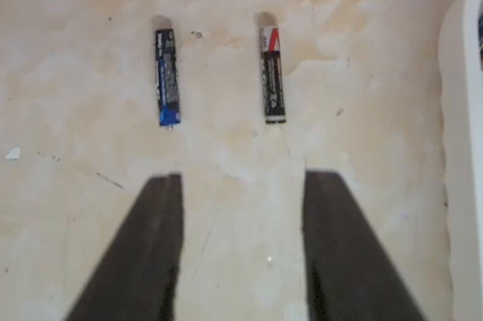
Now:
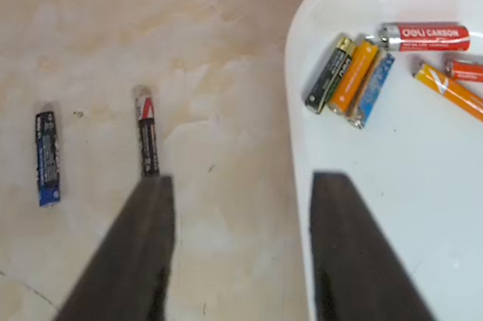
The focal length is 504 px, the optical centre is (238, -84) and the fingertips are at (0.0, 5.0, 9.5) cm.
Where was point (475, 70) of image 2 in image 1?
out of view
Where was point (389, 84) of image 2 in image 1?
out of view
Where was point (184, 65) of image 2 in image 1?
out of view
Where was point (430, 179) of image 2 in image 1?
out of view
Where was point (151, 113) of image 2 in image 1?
[277, 45]
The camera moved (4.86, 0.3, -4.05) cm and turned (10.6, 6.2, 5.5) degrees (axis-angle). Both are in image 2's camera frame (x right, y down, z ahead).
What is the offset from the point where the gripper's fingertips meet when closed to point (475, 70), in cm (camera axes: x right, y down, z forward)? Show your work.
Same point in image 1: out of view, so can't triangulate
Depth by eye ≈ 28.8 cm
Right of the camera ≈ 13.6 cm
Down from the camera ≈ 8.3 cm
From the fingertips = (right, down, depth) - fingertips = (13.6, 8.3, 28.8) - (0.0, 5.0, 9.5) = (13.6, 3.3, 19.3) cm
Between the fingers? no
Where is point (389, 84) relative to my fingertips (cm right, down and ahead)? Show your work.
Same point in image 1: out of view, so can't triangulate
Depth by eye ≈ 29.2 cm
Right of the camera ≈ 8.7 cm
Down from the camera ≈ 9.1 cm
From the fingertips = (right, down, depth) - fingertips = (8.7, 9.1, 29.2) - (0.0, 5.0, 9.5) = (8.7, 4.1, 19.7) cm
Between the fingers? no
